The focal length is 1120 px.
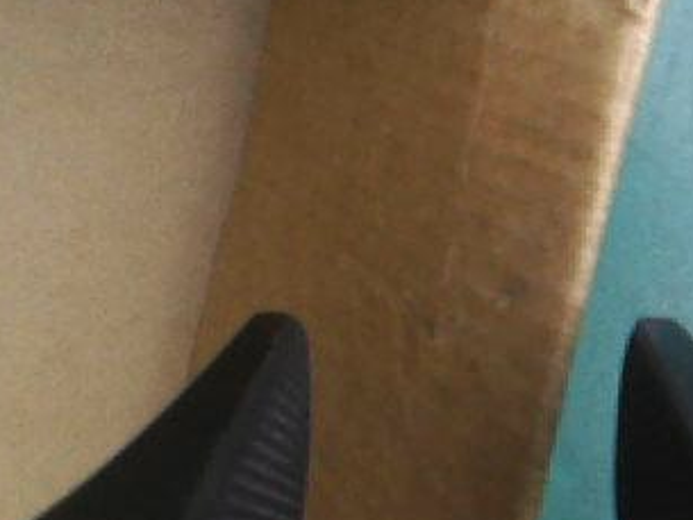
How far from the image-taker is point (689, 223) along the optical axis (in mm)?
229

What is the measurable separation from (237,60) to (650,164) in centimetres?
8.9

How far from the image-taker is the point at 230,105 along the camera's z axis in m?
0.235

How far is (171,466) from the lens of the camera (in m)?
0.091

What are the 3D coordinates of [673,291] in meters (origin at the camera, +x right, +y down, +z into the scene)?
(0.068, 0.007, 0.232)

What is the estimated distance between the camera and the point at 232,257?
0.756 feet

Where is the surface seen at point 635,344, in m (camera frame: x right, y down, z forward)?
(0.028, 0.008, 0.111)

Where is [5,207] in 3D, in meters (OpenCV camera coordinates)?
(-0.071, -0.012, 0.245)

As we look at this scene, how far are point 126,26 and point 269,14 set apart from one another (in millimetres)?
30

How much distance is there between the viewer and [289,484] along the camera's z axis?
11.5 centimetres

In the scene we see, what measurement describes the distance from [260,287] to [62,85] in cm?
6.5

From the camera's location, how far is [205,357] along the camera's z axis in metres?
0.237

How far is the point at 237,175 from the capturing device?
23.7 centimetres

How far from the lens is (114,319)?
248 millimetres

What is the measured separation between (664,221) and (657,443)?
0.135 meters

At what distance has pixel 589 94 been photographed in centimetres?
12.6

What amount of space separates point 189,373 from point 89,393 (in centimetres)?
2.3
